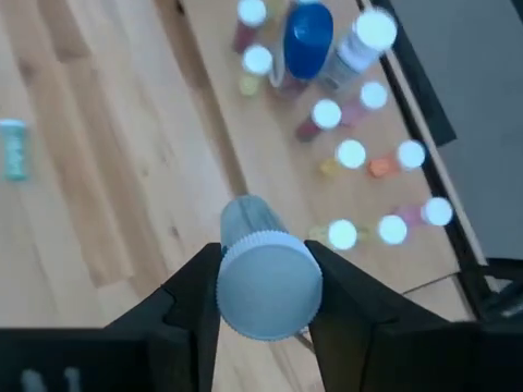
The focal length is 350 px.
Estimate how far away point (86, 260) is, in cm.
38.7
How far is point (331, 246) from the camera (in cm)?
31.2
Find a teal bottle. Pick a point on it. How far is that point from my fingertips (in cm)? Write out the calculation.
Where the fingertips would meet: pixel (259, 257), depth: about 10.9 cm
Teal bottle: pixel (255, 261), depth: about 8.4 cm
Forward = object depth - fingertip depth = 8.4 - 10.9 = -2.5 cm
Right of the fingertips: about -0.3 cm
Down from the fingertips: about -0.3 cm
Straight-line distance = sqrt(forward^2 + right^2 + down^2) = sqrt((-2.5)^2 + (-0.3)^2 + (-0.3)^2) = 2.5 cm
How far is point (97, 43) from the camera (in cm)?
42.1
